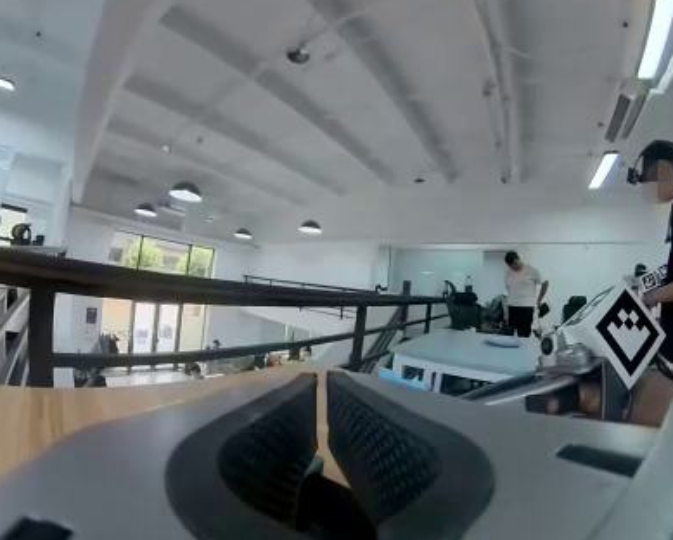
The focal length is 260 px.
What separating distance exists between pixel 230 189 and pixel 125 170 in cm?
291.1

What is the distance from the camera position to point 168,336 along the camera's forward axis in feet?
24.651

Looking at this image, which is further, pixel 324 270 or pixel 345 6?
pixel 324 270

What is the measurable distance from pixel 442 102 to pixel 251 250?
21.228 feet

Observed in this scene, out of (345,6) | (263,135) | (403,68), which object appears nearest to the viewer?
(345,6)

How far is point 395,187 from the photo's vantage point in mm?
6424

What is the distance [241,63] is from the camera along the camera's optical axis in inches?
106.80

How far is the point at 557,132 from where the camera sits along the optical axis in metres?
3.050

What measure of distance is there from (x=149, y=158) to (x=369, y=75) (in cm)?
533.5

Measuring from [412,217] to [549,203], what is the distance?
3067 millimetres

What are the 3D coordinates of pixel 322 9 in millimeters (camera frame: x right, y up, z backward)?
(-106, 2518, -1836)

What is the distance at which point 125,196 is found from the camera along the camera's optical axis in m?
5.806

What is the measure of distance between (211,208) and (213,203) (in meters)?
0.177

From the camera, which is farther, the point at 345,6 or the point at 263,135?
the point at 263,135

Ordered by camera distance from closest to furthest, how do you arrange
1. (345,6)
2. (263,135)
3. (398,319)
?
(345,6) → (263,135) → (398,319)

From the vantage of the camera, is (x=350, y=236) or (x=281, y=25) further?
(x=350, y=236)

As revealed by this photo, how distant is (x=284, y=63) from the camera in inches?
110.58

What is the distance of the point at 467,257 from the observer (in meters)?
5.954

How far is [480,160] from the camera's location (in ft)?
15.142

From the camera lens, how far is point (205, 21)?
205.9 centimetres

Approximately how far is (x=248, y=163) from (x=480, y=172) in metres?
5.235

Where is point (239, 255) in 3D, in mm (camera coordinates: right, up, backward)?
(-2978, 423, -7736)

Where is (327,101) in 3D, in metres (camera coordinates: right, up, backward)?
(-0.116, 2.627, -3.590)
